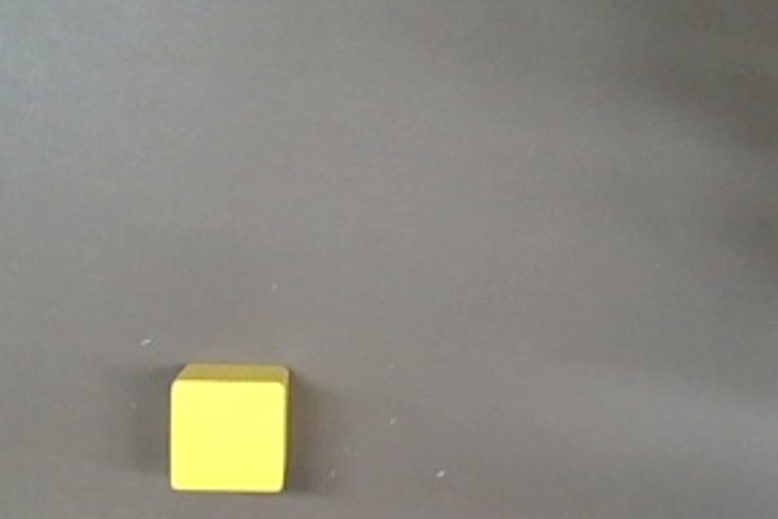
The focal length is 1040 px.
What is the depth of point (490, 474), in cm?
50.3
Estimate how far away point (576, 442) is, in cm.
49.9
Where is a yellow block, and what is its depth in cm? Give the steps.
Location: (228, 407)
Opposite edges: (172, 428), (284, 428)
Size in pixels = 284 − 172 = 112 px
Physical size ≈ 4.9 cm
Distance from the camera = focal length × physical size / size in pixels = 1040 × 4.9 / 112 = 45.5 cm
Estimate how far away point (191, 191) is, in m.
0.487
